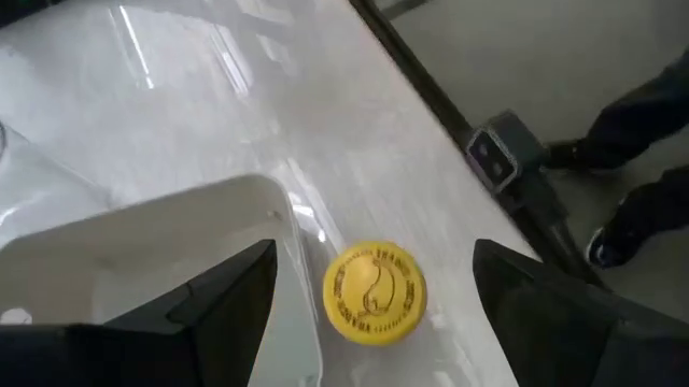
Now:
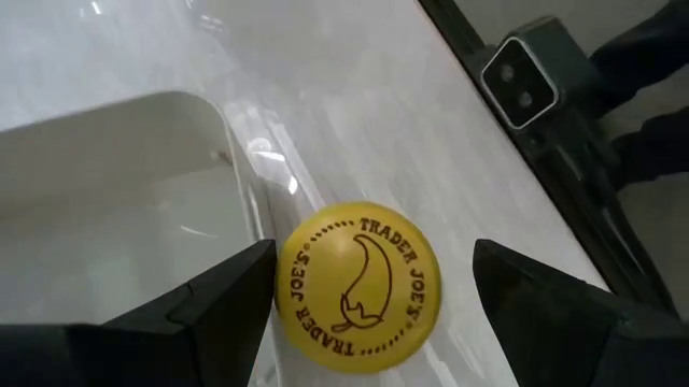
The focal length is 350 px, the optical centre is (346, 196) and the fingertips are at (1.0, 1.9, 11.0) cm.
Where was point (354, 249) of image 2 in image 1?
[372, 268]
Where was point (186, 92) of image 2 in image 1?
[259, 173]
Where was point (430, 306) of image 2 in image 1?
[417, 303]
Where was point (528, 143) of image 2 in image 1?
[506, 200]
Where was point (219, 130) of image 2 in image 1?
[277, 197]
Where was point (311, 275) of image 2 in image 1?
[346, 283]
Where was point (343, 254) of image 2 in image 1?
[366, 271]
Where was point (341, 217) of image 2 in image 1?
[364, 248]
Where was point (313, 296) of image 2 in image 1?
[347, 295]
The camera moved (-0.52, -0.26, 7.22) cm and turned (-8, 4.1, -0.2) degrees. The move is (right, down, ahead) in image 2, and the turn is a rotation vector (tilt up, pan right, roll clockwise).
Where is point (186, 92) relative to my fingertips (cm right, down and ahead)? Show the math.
In image 1: (259, 173)
Lens distortion: small
With the camera's turn undone = (259, 173) rotated by (8, -4.1, 0.2) degrees = (230, 122)
Shift in x = 230 - 186 = 44 px
Pixels from centre = 230 - 346 = -116 px
Depth = (focal length * move right - pixels from centre * move ahead) / shift = (350 * (-0.52) - (-116) * 7.22) / 44 = (-182 - (-837.52)) / 44 = 655.52 / 44 = 14.9 cm
Right of the camera = (x - centre x) * depth / focal length = (186 - 346) * 14.9 / 350 = -6.8 cm
Down from the camera = (y - centre y) * depth / focal length = (92 - 196) * 14.9 / 350 = -4.4 cm
Offset = (right, down, depth) - fingertips = (-6.8, -4.4, 14.9) - (1.0, 1.9, 11.0) = (-7.8, -6.3, 3.9) cm
If I closed now, would that point be between the fingertips? no
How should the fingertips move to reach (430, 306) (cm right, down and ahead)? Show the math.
In image 1: (417, 303)
Lens distortion: small
With the camera's turn undone = (417, 303) rotated by (8, -4.1, 0.2) degrees = (389, 251)
Shift in y = 251 - 306 = -55 px
Pixels from centre = 251 - 196 = 55 px
Depth = (focal length * move down - pixels from centre * move ahead) / shift = (350 * (-0.26) - 55 * 7.22) / (-55) = (-91 - 397.1) / (-55) = -488.1 / (-55) = 8.9 cm
Right of the camera = (x - centre x) * depth / focal length = (430 - 346) * 8.9 / 350 = 2.1 cm
Down from the camera = (y - centre y) * depth / focal length = (306 - 196) * 8.9 / 350 = 2.8 cm
Offset = (right, down, depth) - fingertips = (2.1, 2.8, 8.9) - (1.0, 1.9, 11.0) = (1.1, 0.9, -2.1) cm
If I closed now, would that point be between the fingertips? yes
